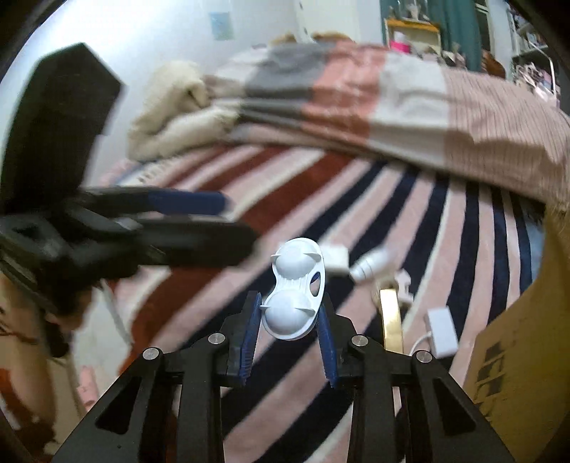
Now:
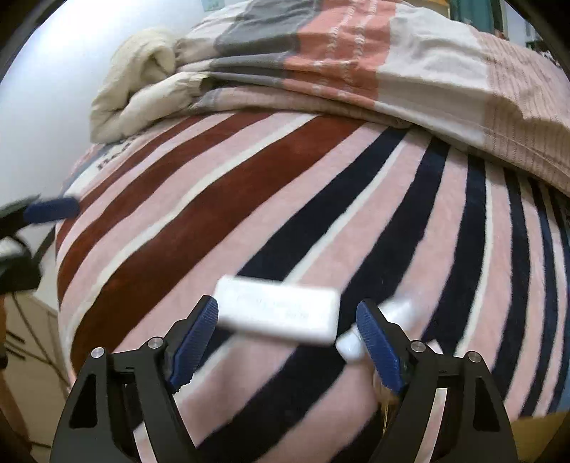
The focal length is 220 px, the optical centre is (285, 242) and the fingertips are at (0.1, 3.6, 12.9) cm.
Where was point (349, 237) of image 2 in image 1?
[352, 225]
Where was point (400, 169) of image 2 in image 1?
[384, 187]
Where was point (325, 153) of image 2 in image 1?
[333, 178]
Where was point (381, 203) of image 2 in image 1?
[370, 207]
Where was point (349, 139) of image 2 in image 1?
[349, 168]
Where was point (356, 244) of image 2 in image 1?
[355, 228]
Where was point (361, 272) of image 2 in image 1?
[358, 243]
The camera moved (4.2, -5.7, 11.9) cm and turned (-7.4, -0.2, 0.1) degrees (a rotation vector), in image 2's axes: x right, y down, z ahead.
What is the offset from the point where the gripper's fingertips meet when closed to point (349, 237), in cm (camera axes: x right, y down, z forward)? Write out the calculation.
Same point in image 1: (352, 225)
Lens distortion: small
Corrected for the turn = (352, 225) rotated by (7.4, 0.2, -0.1) degrees = (354, 196)
Disparity in y = 196 − 237 = -41 px
Pixels from centre = 196 − 242 = -46 px
Depth = (focal length × move down − pixels from centre × move ahead) / disparity = (220 × (-5.7) − (-46) × 11.9) / (-41) = (-1254 − (-547.4)) / (-41) = -706.6 / (-41) = 17.2 cm
Right of the camera ≈ 5.2 cm
Down from the camera ≈ -0.4 cm
From the fingertips = (right, down, depth) − fingertips = (5.2, -0.4, 17.2) − (0.1, 3.6, 12.9) = (5.1, -4.0, 4.3) cm
Between the fingers? no
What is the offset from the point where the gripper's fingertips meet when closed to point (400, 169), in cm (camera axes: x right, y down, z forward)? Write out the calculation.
Same point in image 1: (384, 187)
Lens distortion: too large to triangulate
Estimated depth ≈ 21.5 cm
Right of the camera ≈ 13.1 cm
Down from the camera ≈ -8.3 cm
From the fingertips = (right, down, depth) − fingertips = (13.1, -8.3, 21.5) − (0.1, 3.6, 12.9) = (13.0, -11.9, 8.6) cm
Between the fingers? no
